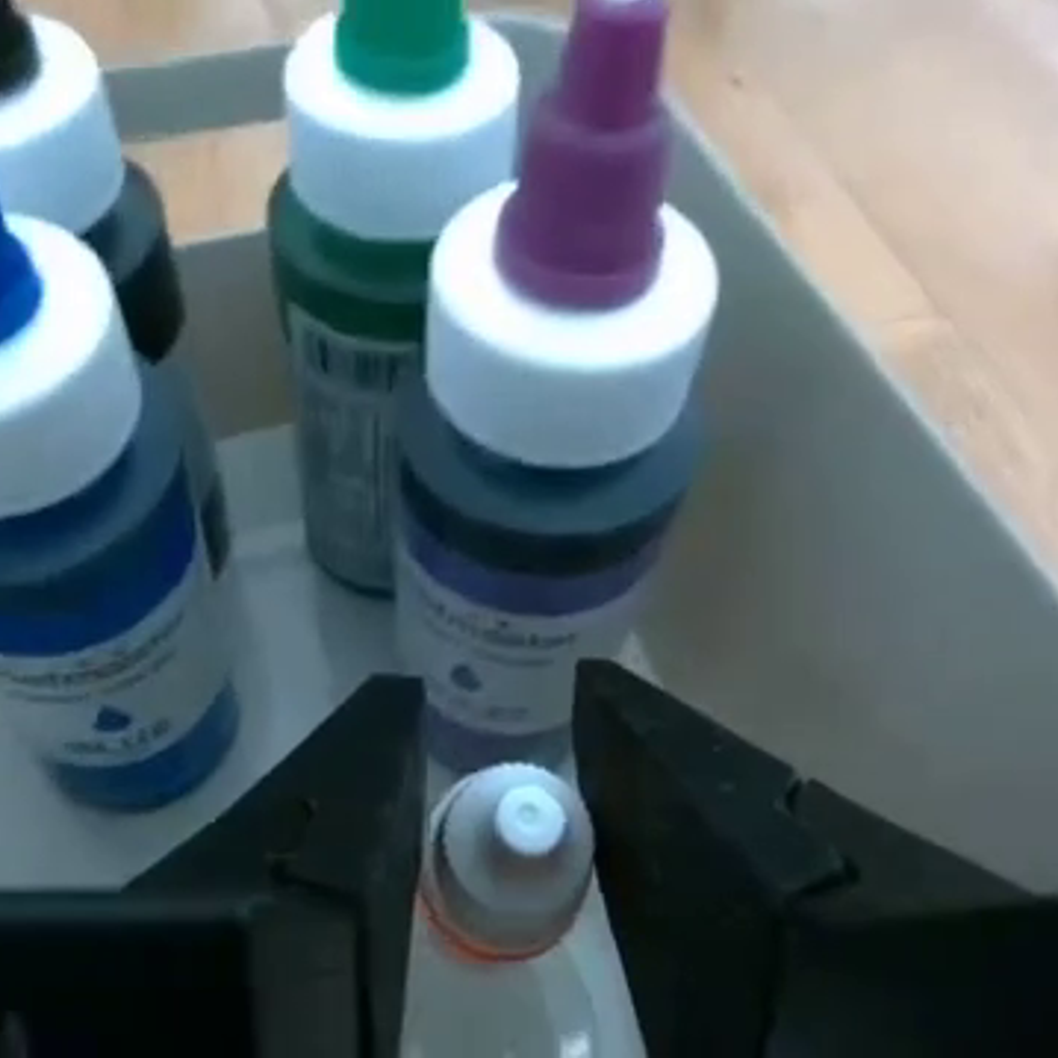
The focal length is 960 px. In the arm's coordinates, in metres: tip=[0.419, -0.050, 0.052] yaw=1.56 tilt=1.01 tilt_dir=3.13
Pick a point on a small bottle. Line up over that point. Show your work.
Small bottle: at (499, 862)
Spot straight below the gripper: (471, 863)
Gap right in the image: about -0.002 m
Gap up in the image: about -0.022 m
Image right, in the arm's axes = (cos(yaw), sin(yaw)) = (cos(1.56), sin(1.56)) = (0.011, 1.000)
Image up, in the arm's axes = (-sin(yaw), cos(yaw)) = (-1.000, 0.011)
Move = gap right * image right + gap up * image up = -0.002 * (0.011, 1.000) + (-0.022) * (-1.000, 0.011) = (0.022, -0.002) m
New position = tip + move = (0.419, -0.050) + (0.022, -0.002) = (0.441, -0.052) m
Length of the move = sqrt(0.022^2 + (-0.002)^2) = 0.022 m
Lined up to begin with (within 0.02 m)? 0.022 >= 0.02, so no
